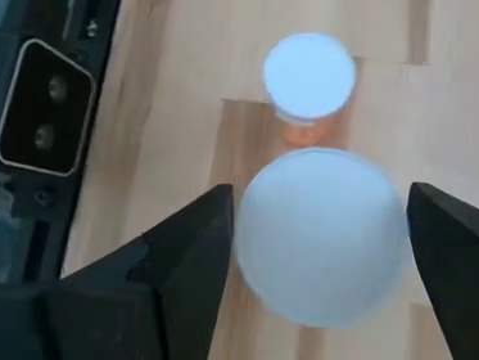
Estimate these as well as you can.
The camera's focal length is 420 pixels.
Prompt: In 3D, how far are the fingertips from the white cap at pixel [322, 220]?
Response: about 0.5 cm

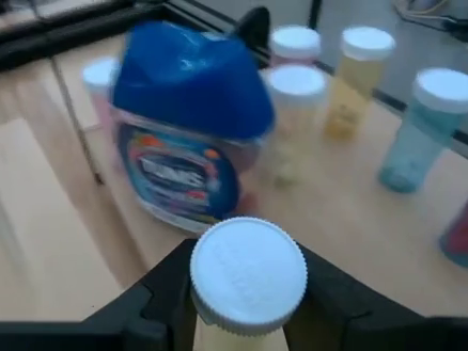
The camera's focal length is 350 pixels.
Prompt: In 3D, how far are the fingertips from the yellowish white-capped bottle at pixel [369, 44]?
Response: about 14.8 cm

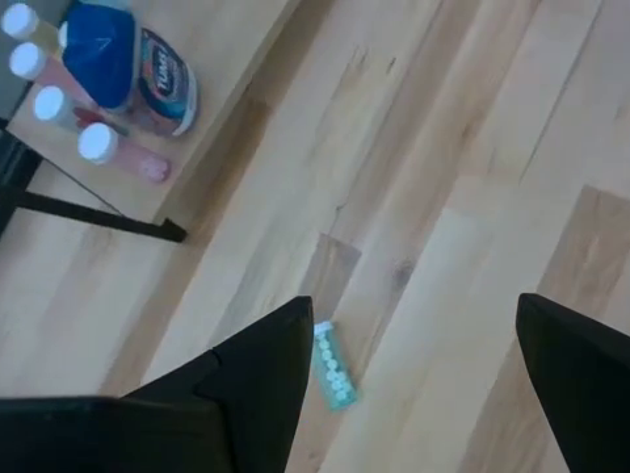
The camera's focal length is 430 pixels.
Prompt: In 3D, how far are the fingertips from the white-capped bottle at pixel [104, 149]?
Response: about 27.5 cm

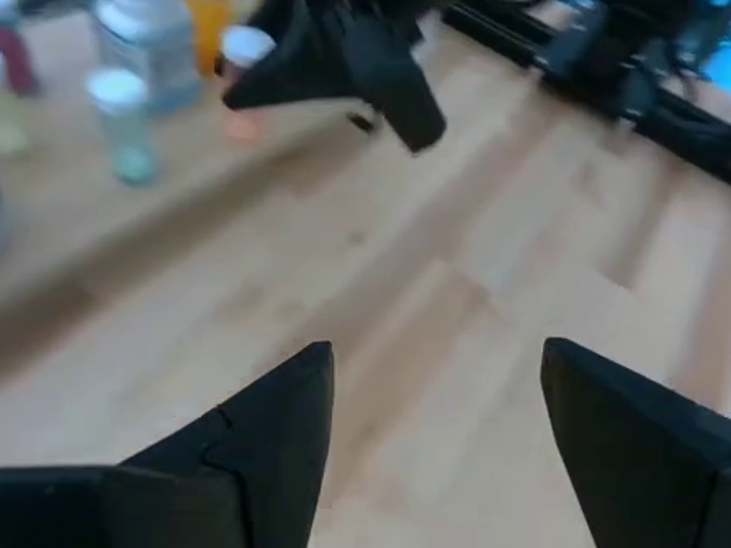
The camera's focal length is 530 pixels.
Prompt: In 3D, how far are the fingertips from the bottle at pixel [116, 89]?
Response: about 24.9 cm

